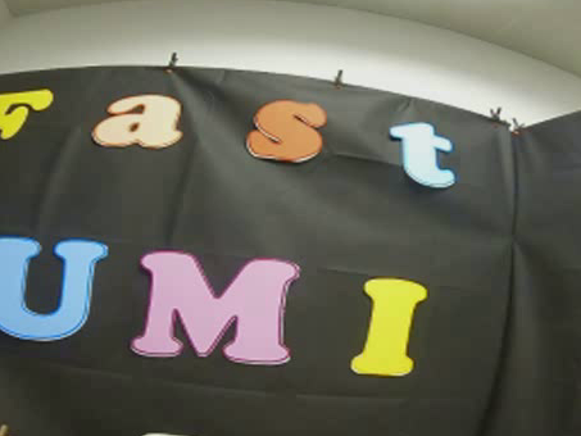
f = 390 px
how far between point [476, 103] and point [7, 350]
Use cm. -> About 161.3 centimeters.
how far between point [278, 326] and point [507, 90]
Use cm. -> About 123.8 centimeters.
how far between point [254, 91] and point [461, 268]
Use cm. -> About 77.2 centimeters.
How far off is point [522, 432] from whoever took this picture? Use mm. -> Its depth is about 721 millimeters.
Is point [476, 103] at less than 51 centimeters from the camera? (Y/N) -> N
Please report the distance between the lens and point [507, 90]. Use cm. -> Close to 117.3 centimeters.
